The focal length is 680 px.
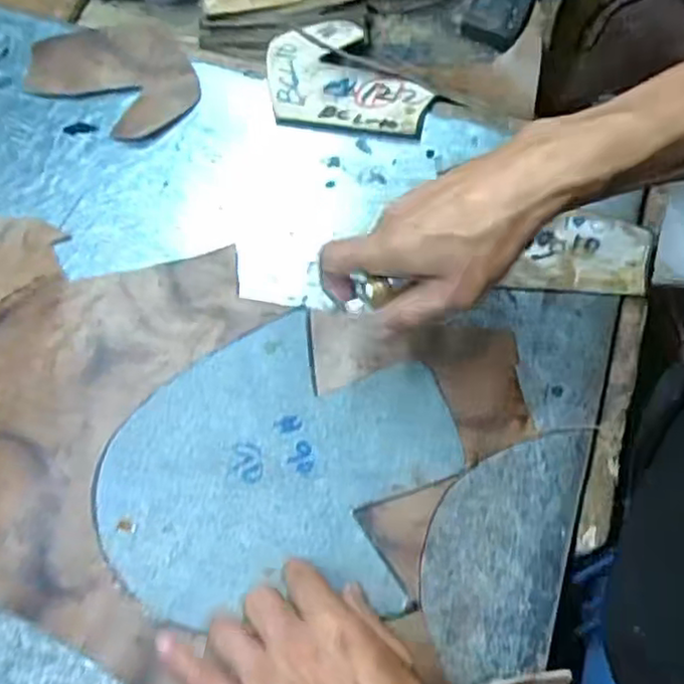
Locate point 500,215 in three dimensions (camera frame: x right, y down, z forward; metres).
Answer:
(0.081, -0.065, 0.348)

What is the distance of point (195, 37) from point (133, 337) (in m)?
0.304

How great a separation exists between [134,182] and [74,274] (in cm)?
9.1

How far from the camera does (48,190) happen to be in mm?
533

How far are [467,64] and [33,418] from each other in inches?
18.19

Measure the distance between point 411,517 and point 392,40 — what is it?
438 millimetres

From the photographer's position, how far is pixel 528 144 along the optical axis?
34.8cm

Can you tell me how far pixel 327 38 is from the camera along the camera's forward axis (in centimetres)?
60.4

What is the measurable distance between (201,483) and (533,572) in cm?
21.2

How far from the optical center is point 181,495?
43.0 cm

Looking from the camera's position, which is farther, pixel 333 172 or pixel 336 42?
pixel 336 42

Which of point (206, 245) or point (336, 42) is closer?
point (206, 245)

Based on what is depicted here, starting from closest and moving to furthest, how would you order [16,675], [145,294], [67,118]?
[16,675] < [145,294] < [67,118]

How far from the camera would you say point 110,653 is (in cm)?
39.3

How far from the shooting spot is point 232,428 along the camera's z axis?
44.5cm

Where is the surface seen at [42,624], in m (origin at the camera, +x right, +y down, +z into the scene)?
(-0.175, 0.165, 0.399)

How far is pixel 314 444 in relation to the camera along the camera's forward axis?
0.442 meters

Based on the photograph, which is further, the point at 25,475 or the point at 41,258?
the point at 41,258

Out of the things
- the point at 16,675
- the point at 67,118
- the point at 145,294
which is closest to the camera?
the point at 16,675

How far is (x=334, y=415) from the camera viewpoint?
449 millimetres

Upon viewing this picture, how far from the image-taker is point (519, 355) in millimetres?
466

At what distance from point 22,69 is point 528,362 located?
1.582 feet

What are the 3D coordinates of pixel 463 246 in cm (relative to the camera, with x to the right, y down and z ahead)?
(6.3, -5.0, 35.7)
